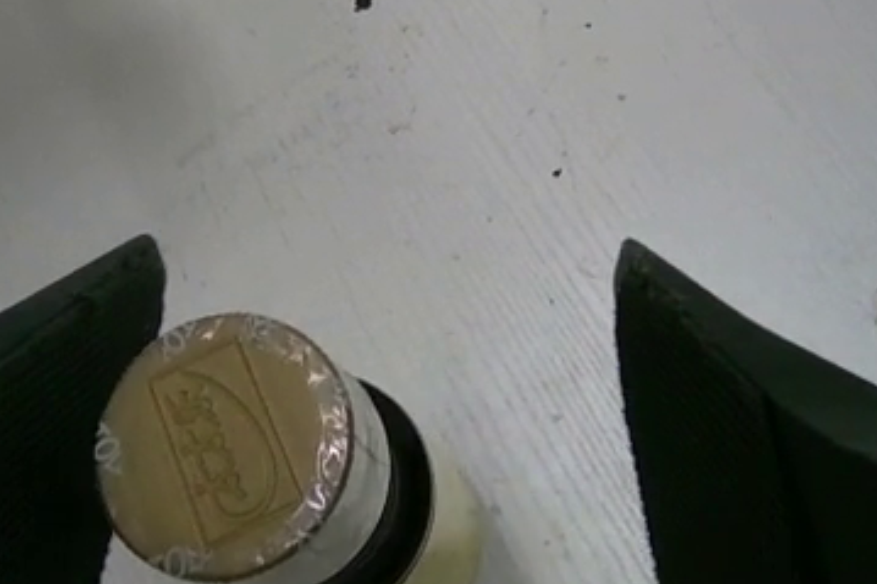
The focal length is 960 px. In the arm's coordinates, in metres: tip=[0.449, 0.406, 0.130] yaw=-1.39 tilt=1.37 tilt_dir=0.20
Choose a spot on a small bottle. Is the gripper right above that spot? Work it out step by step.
Small bottle: pixel (265, 477)
Spot straight below the gripper: (434, 418)
Offset right in the image ≈ -0.006 m
Offset up in the image ≈ -0.039 m
Image right, in the arm's axes = (cos(yaw), sin(yaw)) = (cos(-1.39), sin(-1.39)) = (0.180, -0.984)
Image up, in the arm's axes = (-sin(yaw), cos(yaw)) = (0.984, 0.180)
Move = offset right × image right + offset up × image up = -0.006 × (0.180, -0.984) + (-0.039) × (0.984, 0.180) = (-0.039, -0.001) m
Target = tip + move = (0.449, 0.406) + (-0.039, -0.001) = (0.410, 0.405) m
Distance to move = √((-0.039)² + (-0.001)²) = 0.039 m
Lined up (within 0.02 m)? 0.039 ≥ 0.02, so no
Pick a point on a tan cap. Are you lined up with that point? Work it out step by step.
Tan cap: pixel (225, 433)
Spot straight below the gripper: (434, 418)
Offset right in the image ≈ -0.011 m
Offset up in the image ≈ -0.034 m
Image right, in the arm's axes = (cos(yaw), sin(yaw)) = (cos(-1.39), sin(-1.39)) = (0.180, -0.984)
Image up, in the arm's axes = (-sin(yaw), cos(yaw)) = (0.984, 0.180)
Move = offset right × image right + offset up × image up = -0.011 × (0.180, -0.984) + (-0.034) × (0.984, 0.180) = (-0.035, 0.005) m
Target = tip + move = (0.449, 0.406) + (-0.035, 0.005) = (0.414, 0.411) m
Distance to move = √((-0.035)² + 0.005²) = 0.035 m
Lined up (within 0.02 m)? 0.035 ≥ 0.02, so no
